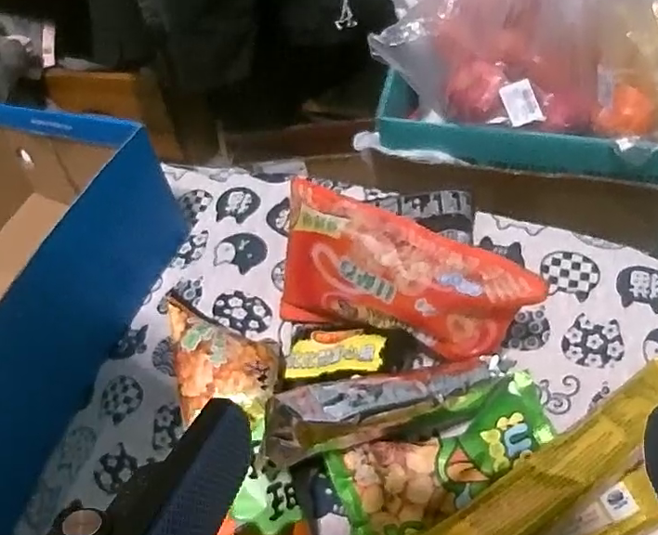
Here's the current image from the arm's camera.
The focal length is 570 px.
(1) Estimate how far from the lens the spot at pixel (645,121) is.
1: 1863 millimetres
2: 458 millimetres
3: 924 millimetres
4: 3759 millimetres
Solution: 2
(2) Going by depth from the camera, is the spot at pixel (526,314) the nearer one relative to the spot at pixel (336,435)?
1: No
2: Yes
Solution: 1
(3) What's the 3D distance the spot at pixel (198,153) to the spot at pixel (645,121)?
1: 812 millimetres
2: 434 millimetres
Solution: 1
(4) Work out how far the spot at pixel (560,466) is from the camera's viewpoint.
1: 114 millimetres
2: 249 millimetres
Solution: 2
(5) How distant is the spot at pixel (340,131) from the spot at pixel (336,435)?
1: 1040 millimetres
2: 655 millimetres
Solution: 2
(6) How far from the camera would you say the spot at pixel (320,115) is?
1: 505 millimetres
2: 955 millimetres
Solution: 2
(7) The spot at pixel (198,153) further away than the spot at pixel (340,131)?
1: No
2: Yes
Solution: 2
